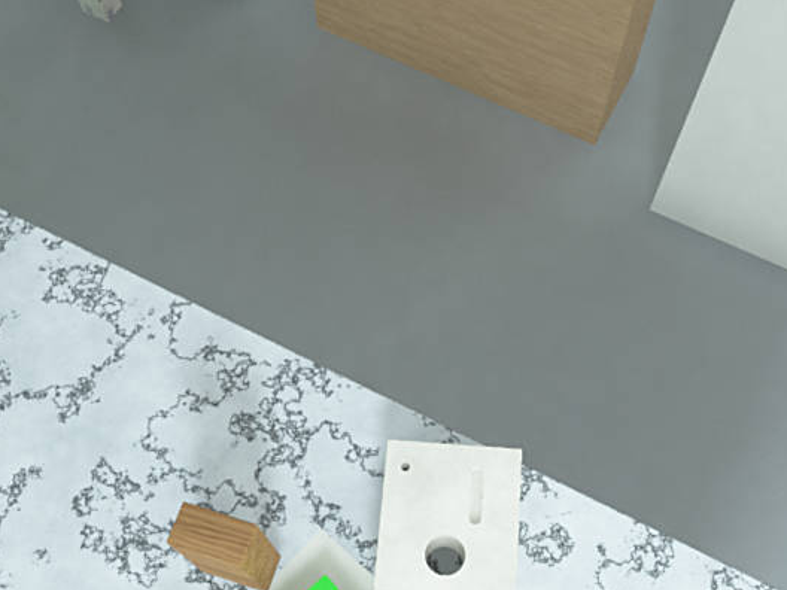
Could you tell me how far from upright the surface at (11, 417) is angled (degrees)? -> 90
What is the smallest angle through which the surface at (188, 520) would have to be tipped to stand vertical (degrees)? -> 90
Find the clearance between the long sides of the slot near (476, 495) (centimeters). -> 1.4
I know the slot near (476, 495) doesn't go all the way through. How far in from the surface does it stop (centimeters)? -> 0.7
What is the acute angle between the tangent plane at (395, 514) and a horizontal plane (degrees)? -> 0
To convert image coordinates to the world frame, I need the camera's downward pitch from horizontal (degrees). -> 65
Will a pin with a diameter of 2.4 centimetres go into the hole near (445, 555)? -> Yep.
